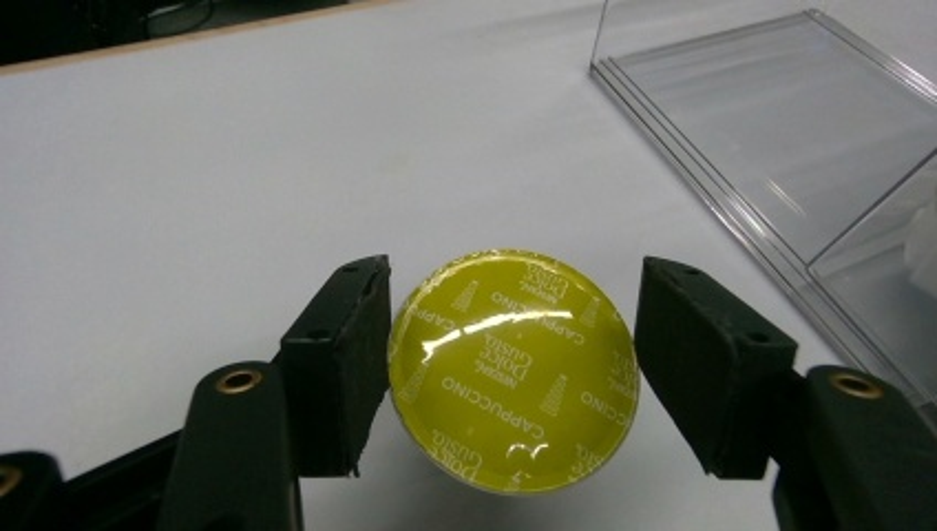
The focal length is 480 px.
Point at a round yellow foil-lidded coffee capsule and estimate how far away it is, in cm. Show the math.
Location: (516, 368)
Edge pixels: (390, 371), (637, 371)
Size in pixels = 637 - 390 = 247 px
True size ≈ 4.8 cm
Distance from the camera = focal length × true size / size in pixels = 480 × 4.8 / 247 = 9.3 cm
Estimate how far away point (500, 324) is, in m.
0.094
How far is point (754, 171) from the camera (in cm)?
20.5
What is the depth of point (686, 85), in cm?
23.7
